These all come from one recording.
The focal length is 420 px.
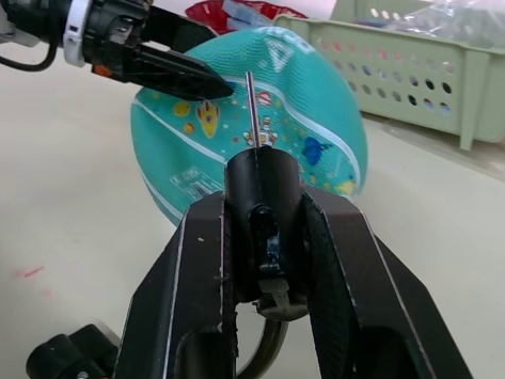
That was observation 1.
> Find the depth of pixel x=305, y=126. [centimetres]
~26.3 cm
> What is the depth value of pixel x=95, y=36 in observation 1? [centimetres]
~25.7 cm
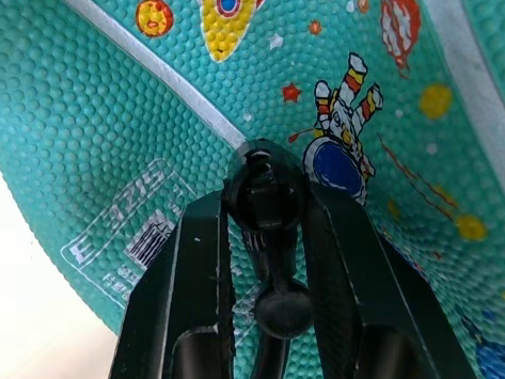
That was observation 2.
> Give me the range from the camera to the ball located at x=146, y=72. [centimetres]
~9.4 cm
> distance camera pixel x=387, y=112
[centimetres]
~7.7 cm
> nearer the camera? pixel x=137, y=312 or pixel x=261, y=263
Pixel x=137, y=312
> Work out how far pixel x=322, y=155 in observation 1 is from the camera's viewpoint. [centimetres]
~25.7 cm
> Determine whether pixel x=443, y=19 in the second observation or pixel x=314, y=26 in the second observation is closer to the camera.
Pixel x=443, y=19 in the second observation
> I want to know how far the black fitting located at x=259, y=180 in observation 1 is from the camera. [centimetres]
~8.3 cm
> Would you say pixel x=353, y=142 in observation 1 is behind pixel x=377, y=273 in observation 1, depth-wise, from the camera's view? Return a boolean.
True
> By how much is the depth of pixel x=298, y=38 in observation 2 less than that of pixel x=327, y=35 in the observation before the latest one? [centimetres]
40.1 cm
